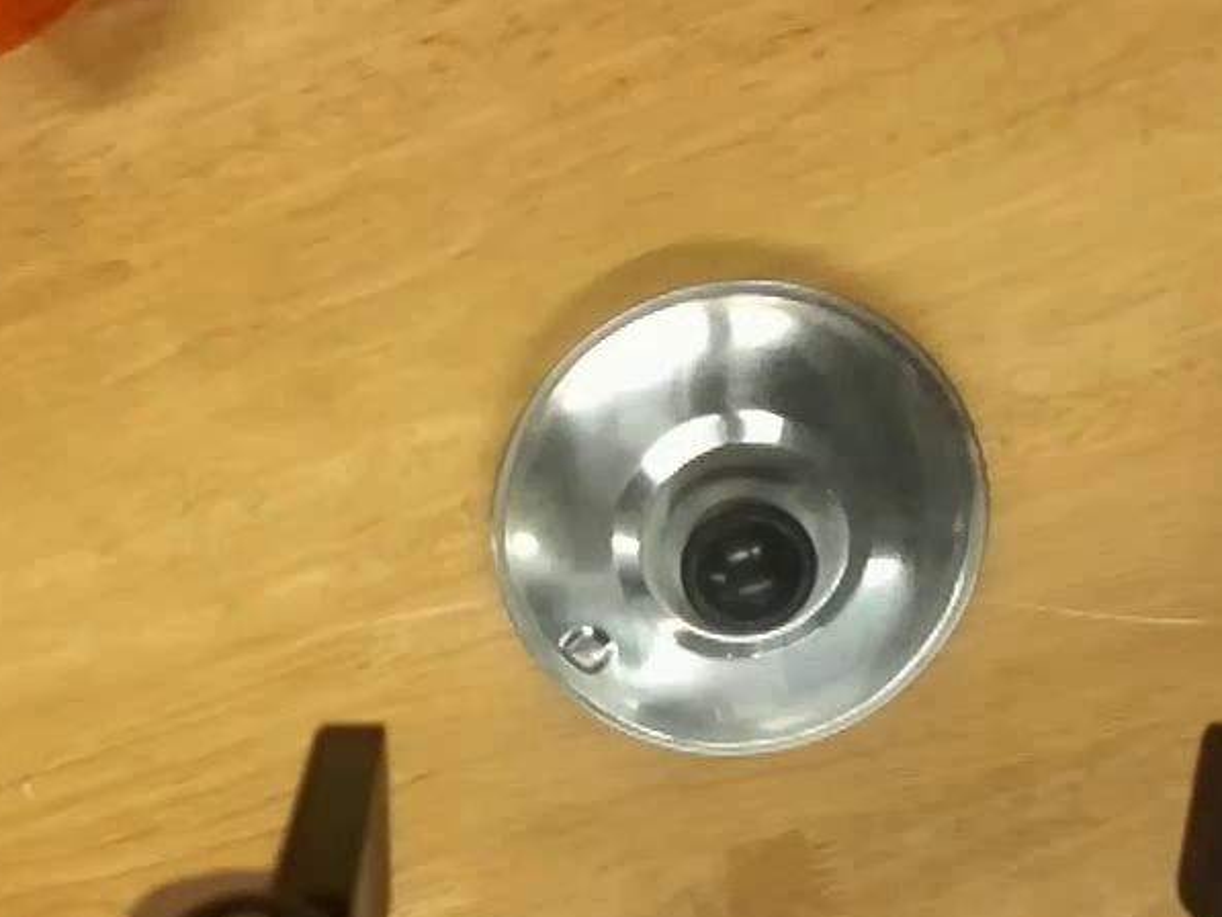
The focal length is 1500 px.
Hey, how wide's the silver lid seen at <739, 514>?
In reality, the silver lid seen at <739, 514> is 3.7 inches wide.
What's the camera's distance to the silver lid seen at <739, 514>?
Seen from the camera, the silver lid seen at <739, 514> lies at a depth of 10.7 inches.
